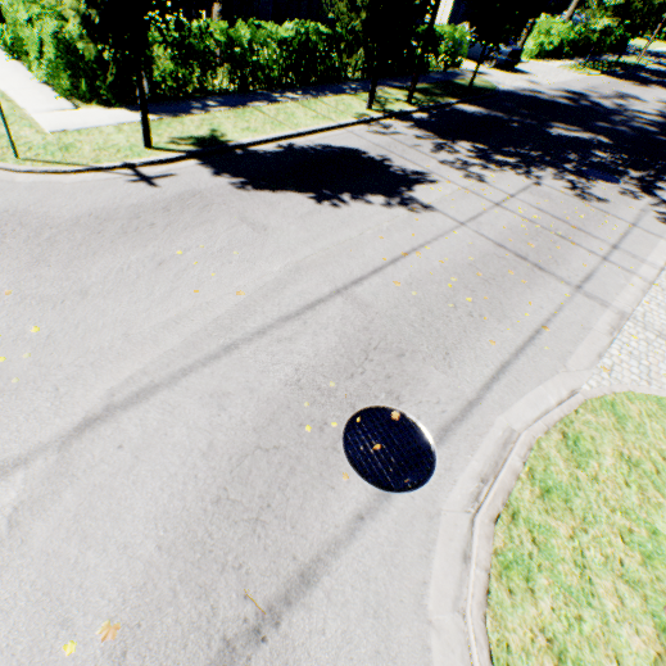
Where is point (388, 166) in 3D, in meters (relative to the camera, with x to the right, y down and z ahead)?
(1.46, -4.51, 11.02)

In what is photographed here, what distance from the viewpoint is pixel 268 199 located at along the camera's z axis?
865 centimetres

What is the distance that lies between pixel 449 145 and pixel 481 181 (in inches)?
96.7

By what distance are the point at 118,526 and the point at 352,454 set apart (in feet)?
8.13

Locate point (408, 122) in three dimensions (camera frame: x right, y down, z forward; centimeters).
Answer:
(257, -725, 1405)

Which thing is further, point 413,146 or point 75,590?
point 413,146

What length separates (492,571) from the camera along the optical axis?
13.6 feet

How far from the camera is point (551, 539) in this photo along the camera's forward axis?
4500 mm

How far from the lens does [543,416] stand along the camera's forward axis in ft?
19.0

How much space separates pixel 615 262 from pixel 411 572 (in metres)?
8.55

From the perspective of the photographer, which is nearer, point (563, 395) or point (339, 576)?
point (339, 576)

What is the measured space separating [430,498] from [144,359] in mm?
3828

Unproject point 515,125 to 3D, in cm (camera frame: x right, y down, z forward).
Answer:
(702, -807, 1602)

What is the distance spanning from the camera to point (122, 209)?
737 centimetres

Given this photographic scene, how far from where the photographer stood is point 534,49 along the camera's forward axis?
27313 mm

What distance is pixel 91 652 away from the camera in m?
3.19

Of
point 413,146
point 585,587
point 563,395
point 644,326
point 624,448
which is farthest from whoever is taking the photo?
point 413,146

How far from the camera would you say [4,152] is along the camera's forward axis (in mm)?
7877

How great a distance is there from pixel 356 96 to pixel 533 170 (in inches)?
264

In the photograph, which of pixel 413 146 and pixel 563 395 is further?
pixel 413 146

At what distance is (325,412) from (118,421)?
2.39m

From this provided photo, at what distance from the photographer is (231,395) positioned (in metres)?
5.05

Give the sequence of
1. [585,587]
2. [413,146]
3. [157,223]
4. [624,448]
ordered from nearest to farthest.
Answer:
1. [585,587]
2. [624,448]
3. [157,223]
4. [413,146]
